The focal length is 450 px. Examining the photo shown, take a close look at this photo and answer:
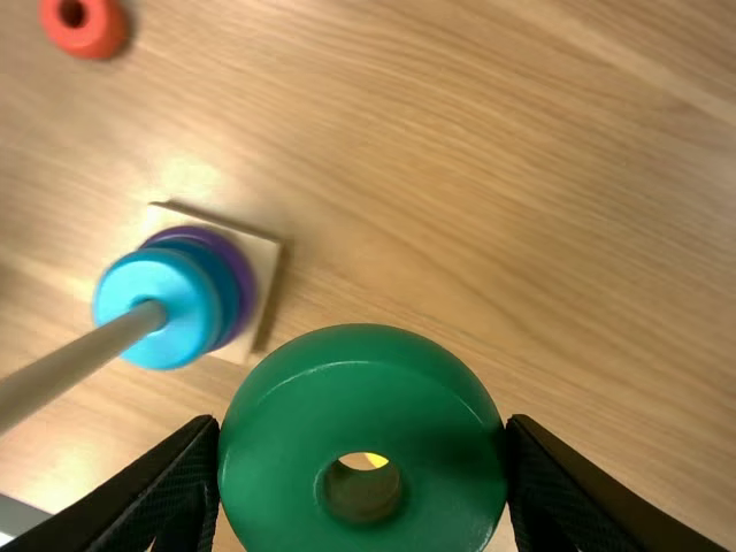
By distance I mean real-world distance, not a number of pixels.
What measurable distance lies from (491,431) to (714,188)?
0.960 feet

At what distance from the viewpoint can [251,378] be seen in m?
0.087

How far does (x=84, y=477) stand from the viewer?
0.333m

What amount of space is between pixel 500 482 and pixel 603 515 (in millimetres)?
26

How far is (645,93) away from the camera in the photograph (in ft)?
0.877

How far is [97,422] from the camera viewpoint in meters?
0.322

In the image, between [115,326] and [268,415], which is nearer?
[268,415]

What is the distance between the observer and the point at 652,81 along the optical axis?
26.6cm

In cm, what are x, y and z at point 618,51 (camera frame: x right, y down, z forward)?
(15.3, -13.5, 26.3)

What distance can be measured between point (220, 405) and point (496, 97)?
0.903 feet

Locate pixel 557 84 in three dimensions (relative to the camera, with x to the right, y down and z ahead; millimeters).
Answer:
(119, -117, 268)

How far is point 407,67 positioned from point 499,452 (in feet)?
0.805

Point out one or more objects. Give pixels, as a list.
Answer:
- dark blue ring (224,288)
- dark green ring (288,450)

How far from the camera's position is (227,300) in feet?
0.786

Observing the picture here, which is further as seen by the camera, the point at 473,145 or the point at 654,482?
the point at 654,482

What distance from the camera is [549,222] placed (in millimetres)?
285

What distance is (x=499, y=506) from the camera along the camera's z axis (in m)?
0.083

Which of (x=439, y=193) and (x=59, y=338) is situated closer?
(x=439, y=193)
